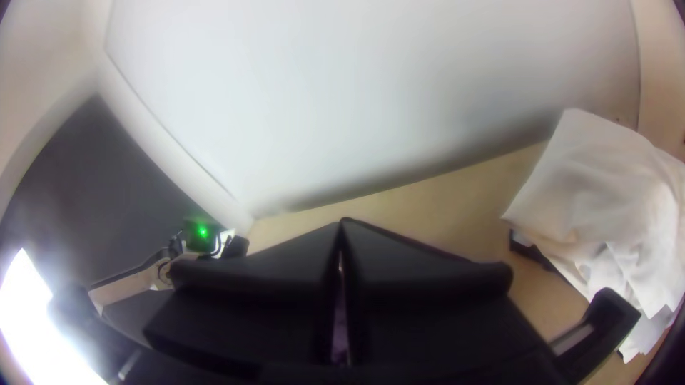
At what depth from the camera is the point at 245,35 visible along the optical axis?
0.570 metres

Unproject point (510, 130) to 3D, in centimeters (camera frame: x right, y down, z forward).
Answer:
(45.1, -8.8, 54.5)

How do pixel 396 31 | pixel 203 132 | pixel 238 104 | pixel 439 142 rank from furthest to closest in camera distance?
pixel 203 132 → pixel 238 104 → pixel 439 142 → pixel 396 31

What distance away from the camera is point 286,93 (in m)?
0.677

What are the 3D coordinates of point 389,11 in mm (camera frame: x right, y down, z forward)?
(98, -326, 444)

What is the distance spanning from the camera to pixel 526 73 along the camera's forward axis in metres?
0.435

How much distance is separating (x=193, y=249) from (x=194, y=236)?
2.3 centimetres

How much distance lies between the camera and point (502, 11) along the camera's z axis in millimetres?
363

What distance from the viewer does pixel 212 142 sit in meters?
0.971

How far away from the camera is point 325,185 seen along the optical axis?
36.51 inches

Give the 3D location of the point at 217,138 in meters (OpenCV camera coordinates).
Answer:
(-0.528, -0.105, 0.937)

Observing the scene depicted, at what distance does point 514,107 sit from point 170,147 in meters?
1.576

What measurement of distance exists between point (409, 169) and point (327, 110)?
0.307m

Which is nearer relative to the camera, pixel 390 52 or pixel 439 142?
pixel 390 52

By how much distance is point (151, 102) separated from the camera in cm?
92.2

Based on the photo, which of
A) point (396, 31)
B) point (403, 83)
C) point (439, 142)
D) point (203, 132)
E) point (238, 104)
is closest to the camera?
point (396, 31)

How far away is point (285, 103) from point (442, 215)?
530 mm

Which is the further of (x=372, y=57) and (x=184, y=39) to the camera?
(x=184, y=39)

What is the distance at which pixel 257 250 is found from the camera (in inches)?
29.43

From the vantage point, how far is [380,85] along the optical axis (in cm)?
57.8

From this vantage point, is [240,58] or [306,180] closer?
[240,58]

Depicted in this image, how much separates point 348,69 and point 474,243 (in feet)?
1.552

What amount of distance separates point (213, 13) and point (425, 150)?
0.739 m
